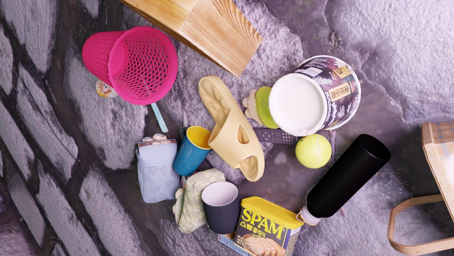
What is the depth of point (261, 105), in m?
0.644
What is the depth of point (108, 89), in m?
0.965
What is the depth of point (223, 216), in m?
0.858
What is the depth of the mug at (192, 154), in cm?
82.6
